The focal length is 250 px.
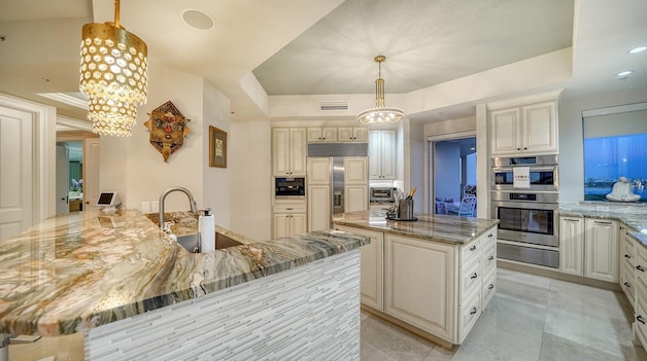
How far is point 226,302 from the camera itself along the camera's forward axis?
745 millimetres

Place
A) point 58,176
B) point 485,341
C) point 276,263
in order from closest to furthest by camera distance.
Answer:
point 276,263 → point 485,341 → point 58,176

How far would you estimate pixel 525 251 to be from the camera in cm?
339

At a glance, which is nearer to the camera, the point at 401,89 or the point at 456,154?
the point at 401,89

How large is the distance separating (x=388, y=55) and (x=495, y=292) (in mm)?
2897

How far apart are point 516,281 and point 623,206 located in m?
1.70

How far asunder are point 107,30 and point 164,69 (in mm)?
1572

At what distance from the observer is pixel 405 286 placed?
2063mm

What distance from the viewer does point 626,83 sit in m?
3.00

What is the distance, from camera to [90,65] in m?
1.21

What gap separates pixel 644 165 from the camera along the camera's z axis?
318cm

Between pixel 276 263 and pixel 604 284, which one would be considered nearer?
pixel 276 263

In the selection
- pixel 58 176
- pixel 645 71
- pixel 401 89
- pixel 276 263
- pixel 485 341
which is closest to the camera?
pixel 276 263

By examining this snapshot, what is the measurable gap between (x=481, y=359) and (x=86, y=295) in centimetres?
229

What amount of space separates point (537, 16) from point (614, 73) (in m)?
1.33

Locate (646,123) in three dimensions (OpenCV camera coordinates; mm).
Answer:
(4052, -713, 3180)

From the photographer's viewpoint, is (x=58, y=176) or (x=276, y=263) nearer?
(x=276, y=263)

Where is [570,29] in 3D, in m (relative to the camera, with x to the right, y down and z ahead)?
(2.42, -1.49, 2.49)

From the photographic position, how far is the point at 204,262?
2.79 ft

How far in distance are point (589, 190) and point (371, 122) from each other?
127 inches

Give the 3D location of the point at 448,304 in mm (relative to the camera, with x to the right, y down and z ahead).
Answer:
(910, 907, 1830)

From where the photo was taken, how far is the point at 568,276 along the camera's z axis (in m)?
3.13

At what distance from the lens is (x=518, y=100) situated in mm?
3395
